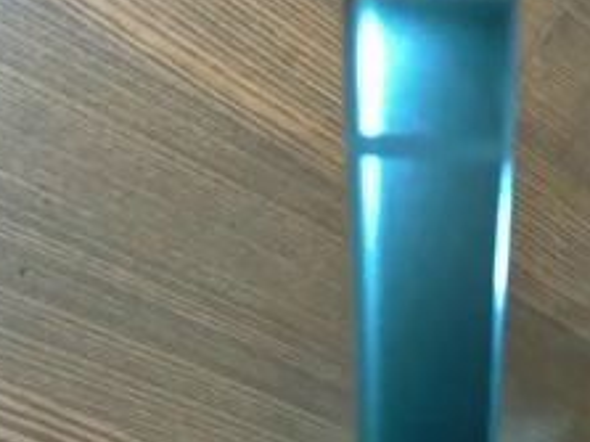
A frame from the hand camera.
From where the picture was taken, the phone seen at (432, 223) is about 2.0 in away.
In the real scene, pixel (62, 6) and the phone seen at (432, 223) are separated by 10.3 in, point to point.
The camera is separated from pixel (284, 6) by 11.9 in.
